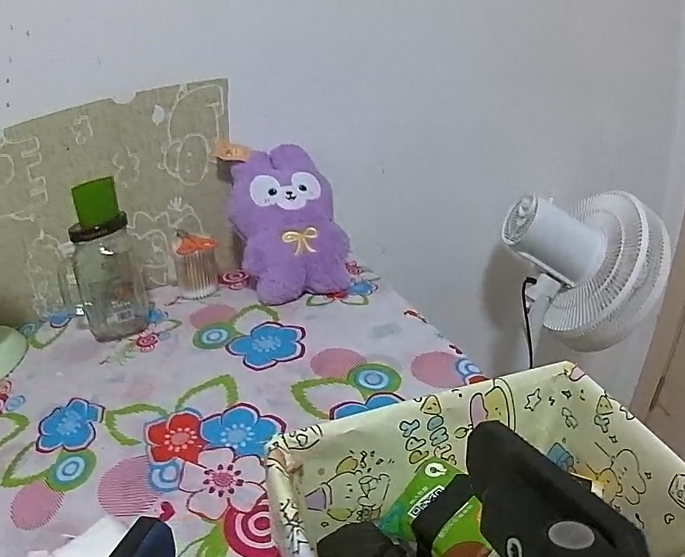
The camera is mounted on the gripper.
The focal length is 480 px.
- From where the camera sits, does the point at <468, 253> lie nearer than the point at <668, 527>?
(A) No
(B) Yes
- (A) No
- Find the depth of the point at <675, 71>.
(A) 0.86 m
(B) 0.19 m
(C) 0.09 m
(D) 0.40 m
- (A) 0.86 m
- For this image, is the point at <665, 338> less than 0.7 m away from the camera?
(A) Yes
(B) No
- (B) No
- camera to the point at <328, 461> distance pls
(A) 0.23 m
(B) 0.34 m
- (A) 0.23 m
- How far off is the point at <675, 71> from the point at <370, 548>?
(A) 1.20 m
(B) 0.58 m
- (A) 1.20 m
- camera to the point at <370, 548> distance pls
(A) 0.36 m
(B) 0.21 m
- (B) 0.21 m
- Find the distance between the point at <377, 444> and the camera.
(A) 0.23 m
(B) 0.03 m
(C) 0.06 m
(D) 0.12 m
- (A) 0.23 m
